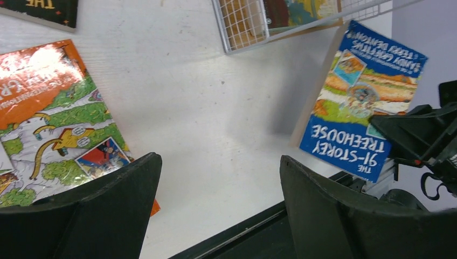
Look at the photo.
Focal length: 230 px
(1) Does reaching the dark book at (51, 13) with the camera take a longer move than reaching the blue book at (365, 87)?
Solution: no
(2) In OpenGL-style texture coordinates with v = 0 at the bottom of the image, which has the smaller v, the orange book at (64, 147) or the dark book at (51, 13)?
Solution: the orange book
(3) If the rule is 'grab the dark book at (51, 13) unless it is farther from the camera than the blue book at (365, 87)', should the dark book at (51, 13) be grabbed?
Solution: yes
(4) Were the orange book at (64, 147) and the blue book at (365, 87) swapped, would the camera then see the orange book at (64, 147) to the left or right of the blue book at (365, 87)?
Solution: right
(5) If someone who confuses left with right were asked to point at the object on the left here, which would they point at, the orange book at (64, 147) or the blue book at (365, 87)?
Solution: the blue book
